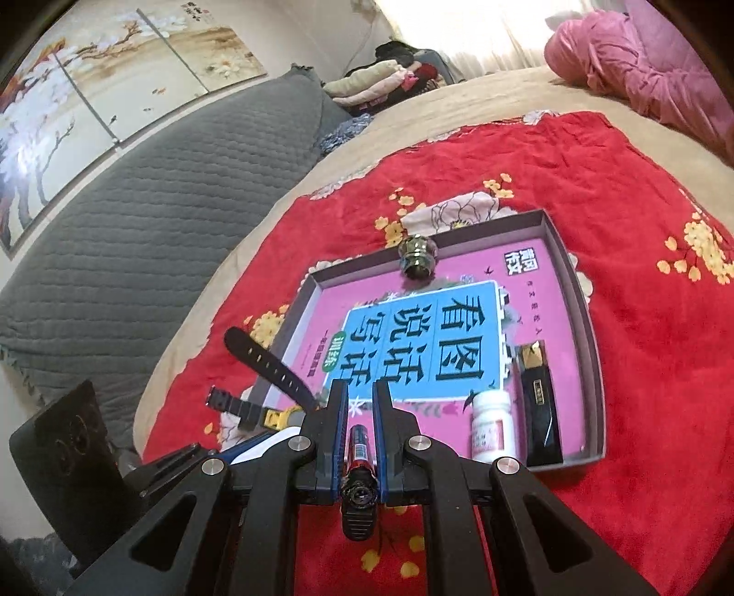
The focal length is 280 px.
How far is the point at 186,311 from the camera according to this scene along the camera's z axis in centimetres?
72.1

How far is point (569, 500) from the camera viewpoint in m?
0.108

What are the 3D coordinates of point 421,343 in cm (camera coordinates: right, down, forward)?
(5.3, 2.5, 24.6)

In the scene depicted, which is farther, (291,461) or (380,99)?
(380,99)

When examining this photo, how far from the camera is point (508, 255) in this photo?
252 millimetres

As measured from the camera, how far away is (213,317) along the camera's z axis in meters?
0.543

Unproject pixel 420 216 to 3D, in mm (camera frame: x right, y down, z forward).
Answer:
(81, -134, 365)

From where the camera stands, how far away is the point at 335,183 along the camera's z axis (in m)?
0.722

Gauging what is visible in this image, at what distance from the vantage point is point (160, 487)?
12.2cm

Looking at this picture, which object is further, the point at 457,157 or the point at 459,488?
the point at 457,157

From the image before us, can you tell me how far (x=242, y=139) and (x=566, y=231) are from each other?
1.204 metres

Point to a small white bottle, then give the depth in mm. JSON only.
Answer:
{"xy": [491, 427], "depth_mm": 143}

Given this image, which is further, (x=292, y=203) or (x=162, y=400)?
(x=292, y=203)

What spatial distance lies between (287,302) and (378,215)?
198 millimetres

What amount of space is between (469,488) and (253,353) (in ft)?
0.484

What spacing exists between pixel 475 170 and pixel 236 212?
820 mm

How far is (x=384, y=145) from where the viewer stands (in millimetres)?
783

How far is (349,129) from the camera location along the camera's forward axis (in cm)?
125.9
